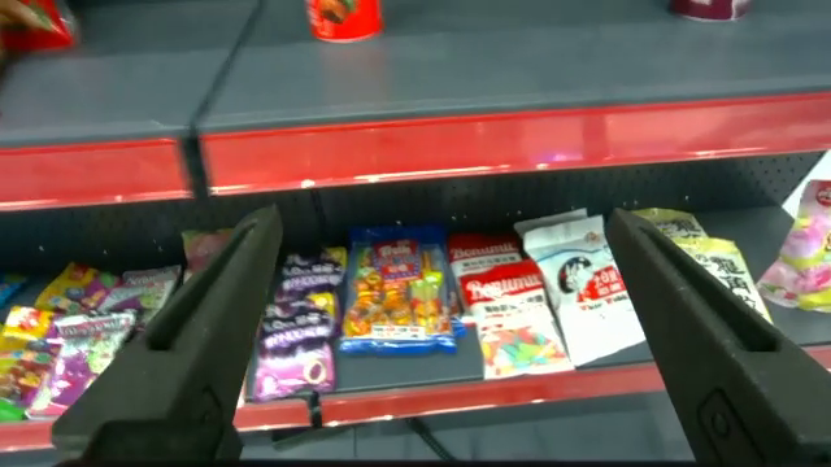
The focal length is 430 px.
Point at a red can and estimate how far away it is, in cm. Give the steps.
Position in the image: (344, 20)
Edges: (310, 21), (381, 21)
Size in the image = 381 - 310 = 71 px
Real size ≈ 6.1 cm
Distance = focal length · real size / size in the image = 430 · 6.1 / 71 = 36.9 cm
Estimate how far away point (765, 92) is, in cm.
28.1
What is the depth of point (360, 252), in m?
0.68
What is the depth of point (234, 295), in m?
0.09
